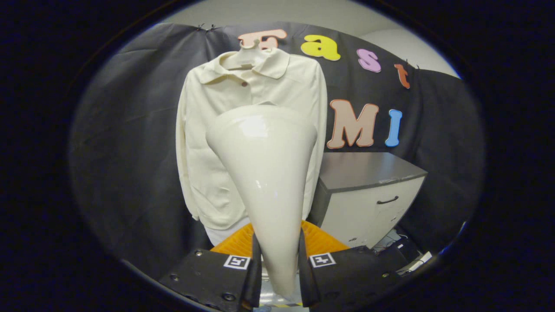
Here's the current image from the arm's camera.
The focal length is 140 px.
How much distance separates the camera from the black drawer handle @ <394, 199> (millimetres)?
381

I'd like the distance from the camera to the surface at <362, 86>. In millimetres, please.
609

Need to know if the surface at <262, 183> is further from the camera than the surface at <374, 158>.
no

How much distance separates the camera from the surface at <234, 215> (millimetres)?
379

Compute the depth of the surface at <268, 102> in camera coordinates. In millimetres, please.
300

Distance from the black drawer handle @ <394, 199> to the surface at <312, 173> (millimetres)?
366

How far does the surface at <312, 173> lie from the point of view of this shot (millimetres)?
354

